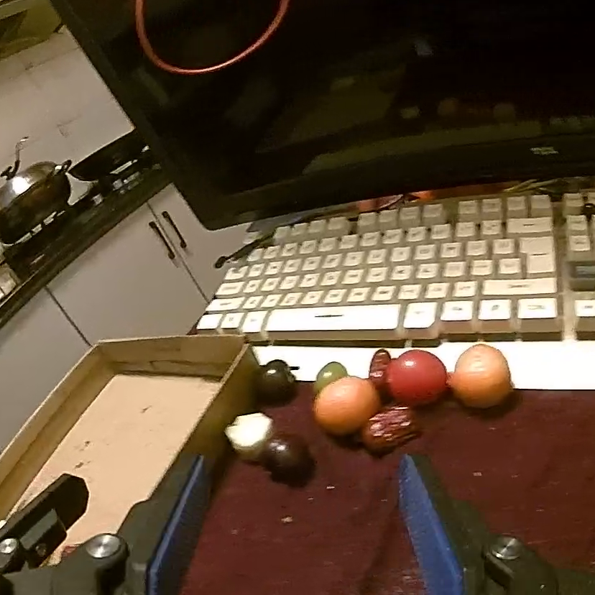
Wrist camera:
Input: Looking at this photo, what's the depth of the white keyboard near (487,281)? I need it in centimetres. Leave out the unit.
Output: 25
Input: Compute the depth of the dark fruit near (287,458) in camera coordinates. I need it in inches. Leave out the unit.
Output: 9
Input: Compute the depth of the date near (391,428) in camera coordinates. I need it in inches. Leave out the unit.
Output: 9
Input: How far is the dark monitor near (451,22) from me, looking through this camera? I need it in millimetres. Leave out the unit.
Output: 222
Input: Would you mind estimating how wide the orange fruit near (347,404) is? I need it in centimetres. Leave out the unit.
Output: 4
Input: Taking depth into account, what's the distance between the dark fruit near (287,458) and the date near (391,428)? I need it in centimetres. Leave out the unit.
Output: 6
